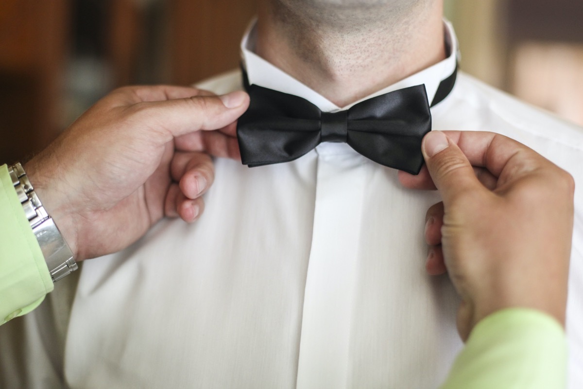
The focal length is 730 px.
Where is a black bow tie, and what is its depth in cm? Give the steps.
Position in the image: (352, 125)
Opposite edges: (236, 129), (431, 123)
Span in the image = sqrt((431 - 236)^2 + (129 - 123)^2) = 195 px
Physical span ≈ 11.2 cm
Depth = focal length * physical span / span in the image = 730 * 11.2 / 195 = 41.9 cm
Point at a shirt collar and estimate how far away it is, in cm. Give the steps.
Position in the image: (300, 90)
Opposite edges: (248, 74), (452, 72)
Span in the image = sqrt((452 - 248)^2 + (74 - 72)^2) = 204 px
Physical span ≈ 13.0 cm
Depth = focal length * physical span / span in the image = 730 * 13.0 / 204 = 46.5 cm
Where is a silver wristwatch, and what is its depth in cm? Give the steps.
Position in the image: (43, 227)
Opposite edges: (12, 165), (66, 274)
Span in the image = sqrt((66 - 12)^2 + (274 - 165)^2) = 122 px
Physical span ≈ 7.2 cm
Depth = focal length * physical span / span in the image = 730 * 7.2 / 122 = 43.1 cm
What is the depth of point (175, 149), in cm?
48.6
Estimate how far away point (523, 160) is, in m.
0.375
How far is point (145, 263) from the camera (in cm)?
45.6
